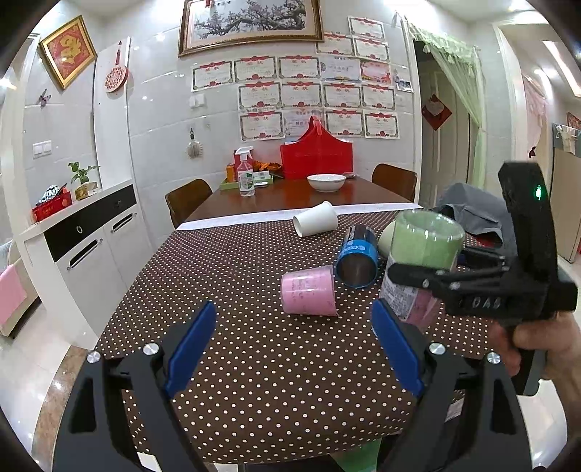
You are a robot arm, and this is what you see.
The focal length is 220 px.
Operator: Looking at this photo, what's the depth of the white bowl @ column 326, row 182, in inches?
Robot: Measured from the camera, the white bowl @ column 326, row 182 is 34.8 in away.
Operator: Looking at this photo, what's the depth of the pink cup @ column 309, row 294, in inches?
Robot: Measured from the camera, the pink cup @ column 309, row 294 is 10.7 in away.
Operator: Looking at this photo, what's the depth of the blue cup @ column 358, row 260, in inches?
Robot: Measured from the camera, the blue cup @ column 358, row 260 is 13.1 in away.
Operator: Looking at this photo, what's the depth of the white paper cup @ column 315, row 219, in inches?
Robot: Measured from the camera, the white paper cup @ column 315, row 219 is 19.9 in away.
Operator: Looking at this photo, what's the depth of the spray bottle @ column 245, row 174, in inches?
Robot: Measured from the camera, the spray bottle @ column 245, row 174 is 36.0 in away.
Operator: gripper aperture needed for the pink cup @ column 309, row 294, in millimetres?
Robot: The pink cup @ column 309, row 294 is approximately 67 mm in width.
